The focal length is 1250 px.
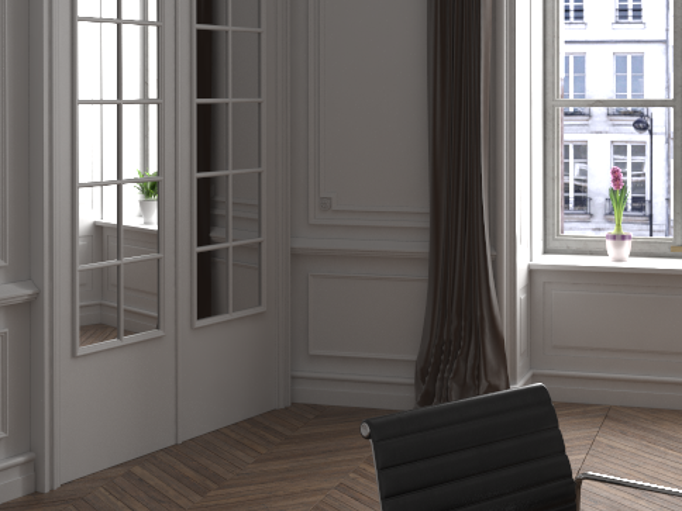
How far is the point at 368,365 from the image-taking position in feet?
20.4

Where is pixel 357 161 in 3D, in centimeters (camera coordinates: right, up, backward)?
(8, 46, -612)

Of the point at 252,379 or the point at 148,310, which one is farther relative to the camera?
the point at 252,379

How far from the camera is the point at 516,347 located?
5.97m

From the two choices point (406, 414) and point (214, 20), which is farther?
point (214, 20)

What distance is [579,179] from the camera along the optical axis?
922 cm

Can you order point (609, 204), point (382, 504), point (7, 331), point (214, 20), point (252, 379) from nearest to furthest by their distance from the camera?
1. point (382, 504)
2. point (7, 331)
3. point (214, 20)
4. point (252, 379)
5. point (609, 204)

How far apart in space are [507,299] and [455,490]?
352 cm

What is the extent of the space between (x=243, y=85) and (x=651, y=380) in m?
2.44

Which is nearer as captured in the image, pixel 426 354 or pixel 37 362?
pixel 37 362

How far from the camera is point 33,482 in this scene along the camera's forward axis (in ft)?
16.5

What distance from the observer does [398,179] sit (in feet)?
19.9

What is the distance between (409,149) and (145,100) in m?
1.38

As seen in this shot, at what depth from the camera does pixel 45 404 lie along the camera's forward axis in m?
4.98

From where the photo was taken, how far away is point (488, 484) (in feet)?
8.24

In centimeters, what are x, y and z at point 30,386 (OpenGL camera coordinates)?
(-120, -50, -501)

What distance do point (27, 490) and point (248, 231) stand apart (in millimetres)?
1578

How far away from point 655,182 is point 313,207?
3794 mm

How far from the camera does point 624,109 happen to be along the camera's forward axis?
908 cm

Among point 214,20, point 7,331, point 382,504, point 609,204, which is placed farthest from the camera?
point 609,204

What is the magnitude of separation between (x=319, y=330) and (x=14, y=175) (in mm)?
1957

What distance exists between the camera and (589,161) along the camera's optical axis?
30.1ft

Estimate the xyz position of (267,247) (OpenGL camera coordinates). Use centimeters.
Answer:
(-35, 5, -607)
